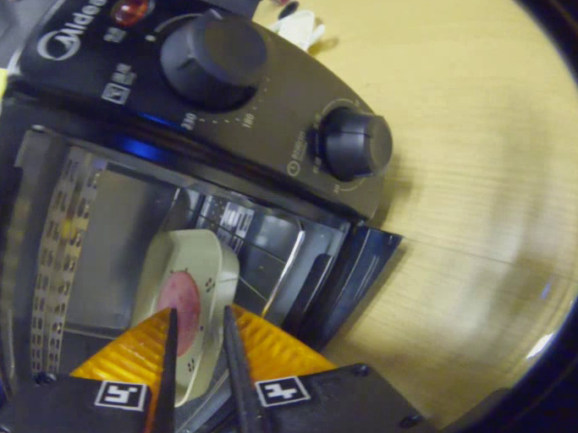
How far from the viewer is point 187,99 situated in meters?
0.073

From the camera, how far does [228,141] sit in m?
0.087

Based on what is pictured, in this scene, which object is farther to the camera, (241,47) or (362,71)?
(362,71)

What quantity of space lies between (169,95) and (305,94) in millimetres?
58

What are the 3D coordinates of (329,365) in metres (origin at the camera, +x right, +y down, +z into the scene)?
(0.021, 0.063, 0.089)

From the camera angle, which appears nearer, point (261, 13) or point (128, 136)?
point (128, 136)

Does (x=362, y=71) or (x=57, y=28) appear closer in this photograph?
(x=57, y=28)

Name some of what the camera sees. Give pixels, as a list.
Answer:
- electric oven [123,172]
- plate [189,252]

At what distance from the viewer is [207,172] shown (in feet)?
0.301

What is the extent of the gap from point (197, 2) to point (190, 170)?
0.243 ft

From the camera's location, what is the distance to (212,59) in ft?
0.202

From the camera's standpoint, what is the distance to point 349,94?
0.124 meters

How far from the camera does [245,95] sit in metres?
0.085

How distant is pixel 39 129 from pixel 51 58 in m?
0.027

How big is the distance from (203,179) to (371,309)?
5.44 inches

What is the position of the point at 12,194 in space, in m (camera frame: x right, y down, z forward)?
(-0.088, -0.008, 0.053)

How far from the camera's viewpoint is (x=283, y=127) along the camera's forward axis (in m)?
0.100

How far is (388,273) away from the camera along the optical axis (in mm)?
163
